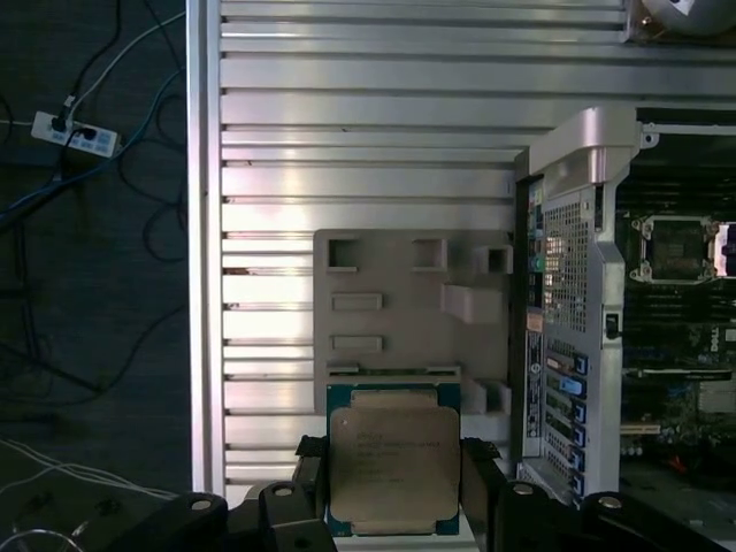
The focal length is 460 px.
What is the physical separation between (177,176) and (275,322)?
3.183 feet

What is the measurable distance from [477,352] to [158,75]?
1.259 m

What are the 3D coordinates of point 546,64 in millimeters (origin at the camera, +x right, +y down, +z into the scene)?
(200, -242, 503)

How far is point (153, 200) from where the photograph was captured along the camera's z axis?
4.254 ft

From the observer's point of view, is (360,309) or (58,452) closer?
(360,309)

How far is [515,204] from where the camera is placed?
0.495 meters

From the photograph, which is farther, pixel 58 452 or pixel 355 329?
pixel 58 452

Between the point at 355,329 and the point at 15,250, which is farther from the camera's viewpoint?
the point at 15,250

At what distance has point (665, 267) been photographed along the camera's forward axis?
0.495 metres

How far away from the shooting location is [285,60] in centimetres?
49.6

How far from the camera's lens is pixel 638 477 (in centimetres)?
46.5

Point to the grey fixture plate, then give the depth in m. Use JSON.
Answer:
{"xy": [380, 277], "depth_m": 0.499}

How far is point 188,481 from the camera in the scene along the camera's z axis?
4.356ft

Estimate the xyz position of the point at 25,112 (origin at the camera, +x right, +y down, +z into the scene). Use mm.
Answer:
(-978, -485, 1286)

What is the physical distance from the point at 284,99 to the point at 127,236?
1.002 metres

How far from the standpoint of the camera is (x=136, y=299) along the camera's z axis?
4.290ft

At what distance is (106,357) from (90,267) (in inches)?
10.37

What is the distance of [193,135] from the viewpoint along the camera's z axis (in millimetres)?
493

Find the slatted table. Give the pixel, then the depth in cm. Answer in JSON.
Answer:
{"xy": [346, 115], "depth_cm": 50.0}

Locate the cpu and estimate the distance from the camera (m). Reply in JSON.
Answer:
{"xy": [393, 464], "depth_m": 0.144}
